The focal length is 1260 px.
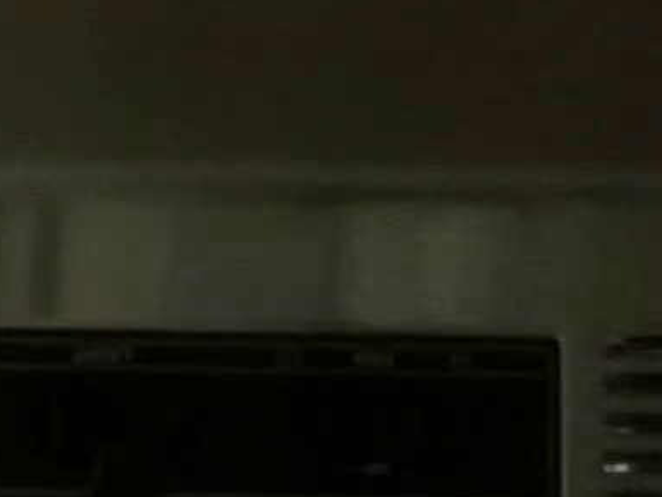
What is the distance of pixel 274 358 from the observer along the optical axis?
0.21 meters

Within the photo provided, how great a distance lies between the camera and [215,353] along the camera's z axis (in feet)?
0.70

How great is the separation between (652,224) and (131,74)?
91 mm

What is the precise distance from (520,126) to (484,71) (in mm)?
15

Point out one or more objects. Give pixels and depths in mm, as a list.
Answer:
- small light label (104, 356): 212 mm

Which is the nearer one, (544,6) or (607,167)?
(544,6)

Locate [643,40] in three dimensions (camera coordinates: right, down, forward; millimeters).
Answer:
(46, -30, 193)

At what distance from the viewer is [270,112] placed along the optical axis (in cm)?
20.5

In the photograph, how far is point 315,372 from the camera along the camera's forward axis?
213 mm

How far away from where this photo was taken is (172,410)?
21.1 centimetres

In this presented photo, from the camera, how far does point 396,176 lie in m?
0.22

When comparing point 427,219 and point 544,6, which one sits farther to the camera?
point 427,219

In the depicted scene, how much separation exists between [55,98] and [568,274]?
9.0cm

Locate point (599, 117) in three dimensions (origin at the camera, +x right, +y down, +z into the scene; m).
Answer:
(0.043, -0.021, 0.208)

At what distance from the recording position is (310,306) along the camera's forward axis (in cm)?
21.4

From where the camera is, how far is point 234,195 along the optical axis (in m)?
0.22
